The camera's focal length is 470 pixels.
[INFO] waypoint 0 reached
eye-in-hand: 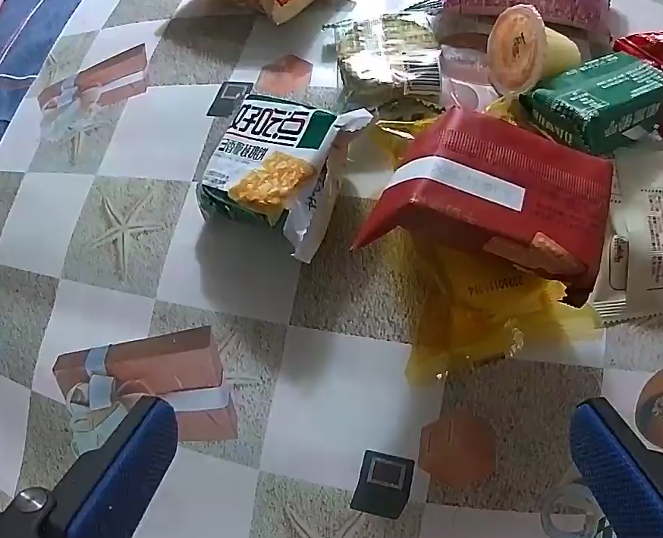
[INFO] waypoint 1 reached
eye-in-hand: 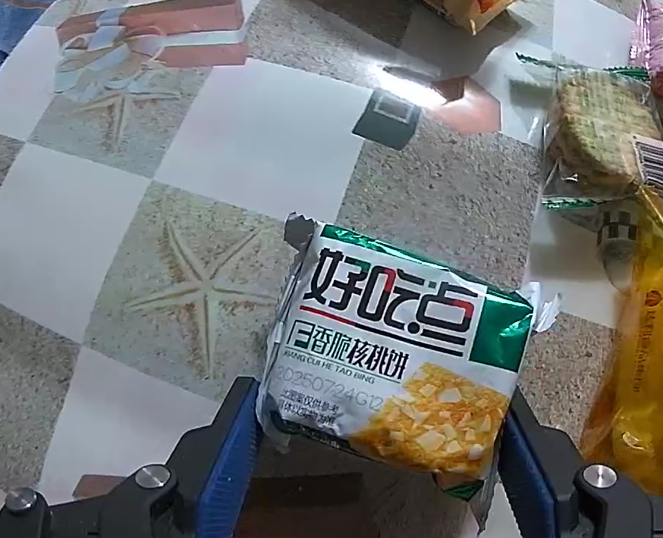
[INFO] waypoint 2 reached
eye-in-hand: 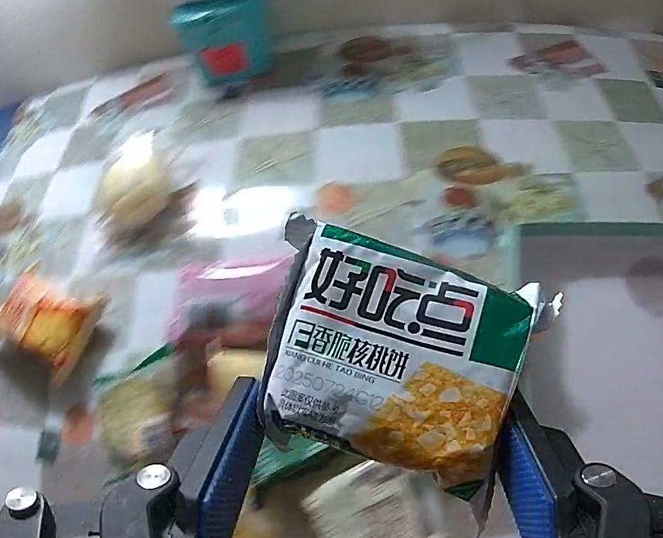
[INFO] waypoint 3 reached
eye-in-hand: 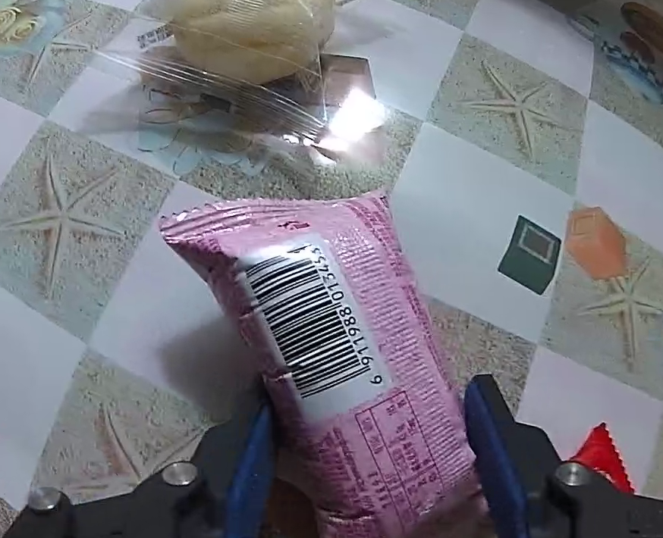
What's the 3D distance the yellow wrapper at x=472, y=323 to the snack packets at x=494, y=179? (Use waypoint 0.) approx 54 mm
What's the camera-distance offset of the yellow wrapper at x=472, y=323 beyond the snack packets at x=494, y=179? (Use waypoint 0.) Depth difference is 28 mm.
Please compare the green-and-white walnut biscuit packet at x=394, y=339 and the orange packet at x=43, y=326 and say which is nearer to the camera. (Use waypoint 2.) It's the green-and-white walnut biscuit packet.
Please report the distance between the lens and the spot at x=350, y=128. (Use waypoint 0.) Around 177 mm.
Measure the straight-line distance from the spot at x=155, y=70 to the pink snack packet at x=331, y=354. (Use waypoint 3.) Just about 133 mm.
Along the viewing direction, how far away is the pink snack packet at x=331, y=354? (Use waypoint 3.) 100 mm from the camera.
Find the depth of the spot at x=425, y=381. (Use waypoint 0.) 178 mm from the camera.
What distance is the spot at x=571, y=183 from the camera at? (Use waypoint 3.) About 168 mm from the camera.
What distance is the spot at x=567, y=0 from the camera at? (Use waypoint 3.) Roughly 211 mm from the viewpoint.
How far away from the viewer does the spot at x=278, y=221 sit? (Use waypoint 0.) Approximately 176 mm.
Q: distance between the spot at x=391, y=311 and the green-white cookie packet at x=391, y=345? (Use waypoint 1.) 8 mm or so.
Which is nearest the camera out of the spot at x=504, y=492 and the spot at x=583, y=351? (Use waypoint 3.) Pretty sure it's the spot at x=504, y=492.
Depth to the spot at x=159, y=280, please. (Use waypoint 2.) I'd estimate 323 mm.
